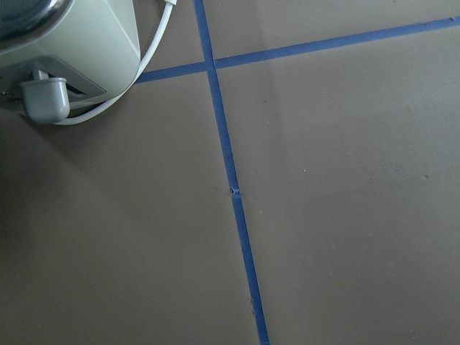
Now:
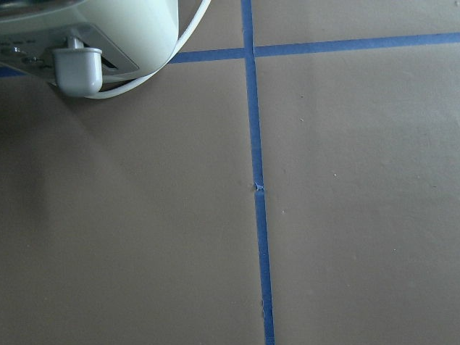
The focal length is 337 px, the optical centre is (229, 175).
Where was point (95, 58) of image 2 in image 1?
[60, 86]
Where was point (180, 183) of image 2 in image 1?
[159, 196]
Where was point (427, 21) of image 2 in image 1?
[370, 19]
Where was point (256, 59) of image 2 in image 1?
[218, 70]
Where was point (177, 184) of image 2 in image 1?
[156, 197]
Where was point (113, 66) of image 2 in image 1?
[80, 92]
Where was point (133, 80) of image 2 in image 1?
[102, 103]
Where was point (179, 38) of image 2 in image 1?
[141, 59]
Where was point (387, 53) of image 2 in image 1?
[338, 52]
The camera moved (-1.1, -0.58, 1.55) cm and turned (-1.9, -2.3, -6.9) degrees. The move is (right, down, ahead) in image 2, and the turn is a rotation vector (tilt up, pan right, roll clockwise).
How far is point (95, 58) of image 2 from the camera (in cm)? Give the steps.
In image 1: (60, 86)
Lens distortion: small
Corrected for the turn = (60, 86) rotated by (1.9, 2.3, 6.9) degrees = (87, 57)
Shift in x = 87 - 95 = -8 px, too small to triangulate
Depth ≈ 19.6 cm
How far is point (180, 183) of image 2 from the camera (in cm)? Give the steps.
In image 1: (159, 196)
Lens distortion: small
Corrected for the turn = (159, 196) rotated by (1.9, 2.3, 6.9) degrees = (172, 177)
Shift in x = 172 - 180 = -8 px, too small to triangulate
Depth ≈ 33.5 cm
